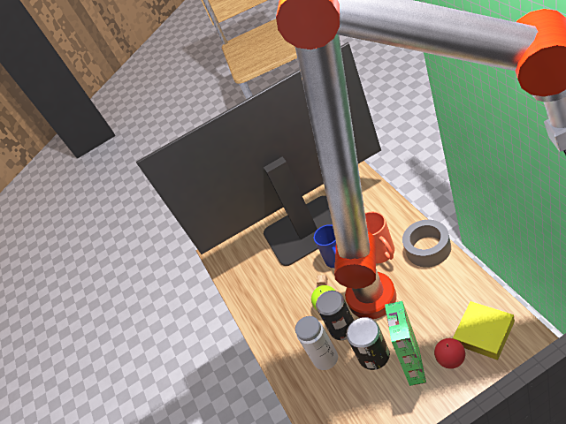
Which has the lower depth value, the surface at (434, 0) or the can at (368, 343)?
That's the can at (368, 343).

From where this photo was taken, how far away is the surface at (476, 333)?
It's roughly 1.28 meters from the lens.

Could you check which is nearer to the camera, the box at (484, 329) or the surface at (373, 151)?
Pretty sure it's the box at (484, 329).

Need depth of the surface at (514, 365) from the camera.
The depth is 1.24 meters.

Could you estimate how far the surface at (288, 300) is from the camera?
The depth is 1.55 meters.

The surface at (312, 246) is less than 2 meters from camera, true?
Yes.

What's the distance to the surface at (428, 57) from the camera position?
Estimated at 1.76 meters.

